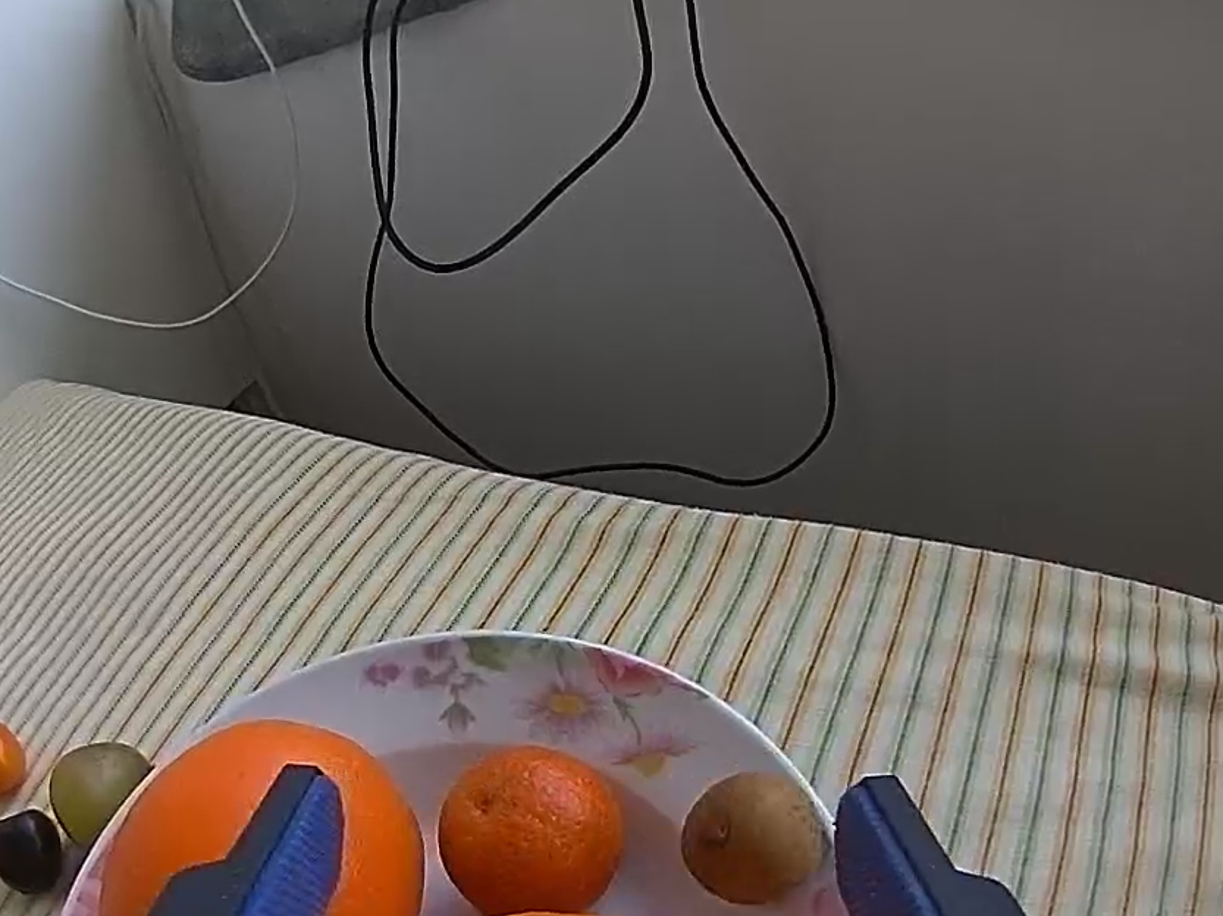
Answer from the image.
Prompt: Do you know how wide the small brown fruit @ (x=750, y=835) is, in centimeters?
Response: Around 2.7 cm.

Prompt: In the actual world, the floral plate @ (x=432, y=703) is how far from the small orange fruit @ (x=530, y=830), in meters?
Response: Around 0.055 m.

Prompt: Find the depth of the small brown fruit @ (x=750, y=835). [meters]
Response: Around 0.163 m.

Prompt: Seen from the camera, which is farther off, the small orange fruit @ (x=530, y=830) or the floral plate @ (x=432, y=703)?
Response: The floral plate.

